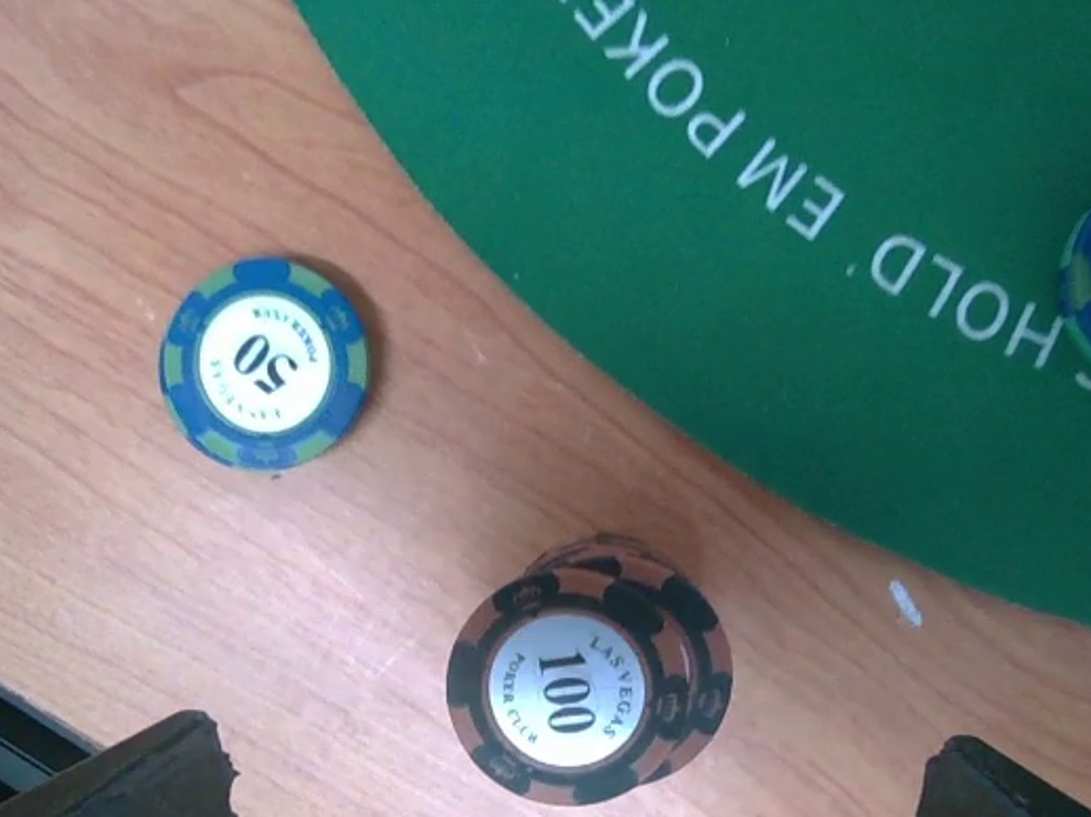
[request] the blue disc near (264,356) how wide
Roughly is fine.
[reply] approximately 41mm
